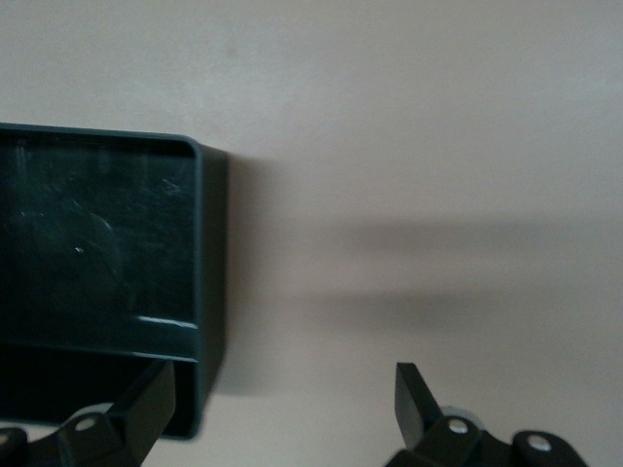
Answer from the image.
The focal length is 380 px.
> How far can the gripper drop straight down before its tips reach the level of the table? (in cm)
20.8 cm
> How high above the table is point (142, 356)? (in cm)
1.6 cm
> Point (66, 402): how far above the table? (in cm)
8.5 cm
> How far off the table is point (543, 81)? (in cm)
0.0 cm
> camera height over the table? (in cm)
35.7 cm
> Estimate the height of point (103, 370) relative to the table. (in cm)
4.1 cm
